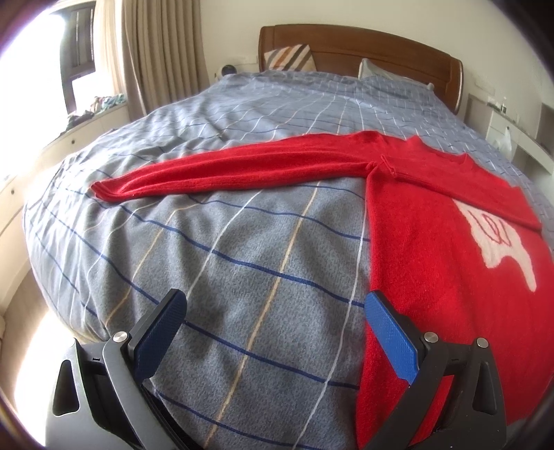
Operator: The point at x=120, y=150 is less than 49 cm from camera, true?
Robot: Yep
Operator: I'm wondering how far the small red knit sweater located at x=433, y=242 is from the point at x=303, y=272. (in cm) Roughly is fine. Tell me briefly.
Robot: Around 11 cm.
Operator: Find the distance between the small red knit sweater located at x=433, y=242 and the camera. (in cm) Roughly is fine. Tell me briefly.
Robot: Roughly 14 cm.
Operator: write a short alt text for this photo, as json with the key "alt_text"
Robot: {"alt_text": "a red long-sleeved top laid out on a bed, with two gripper fingers in the foreground"}
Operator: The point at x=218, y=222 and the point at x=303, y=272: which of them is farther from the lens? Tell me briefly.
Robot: The point at x=218, y=222.
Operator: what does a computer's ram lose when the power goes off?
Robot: the data stored in it
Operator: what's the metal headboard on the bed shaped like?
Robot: it's brown and looks wooden, not metal, with a gently curved top
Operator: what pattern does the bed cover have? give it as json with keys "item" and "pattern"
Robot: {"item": "bed cover", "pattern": "stripes"}
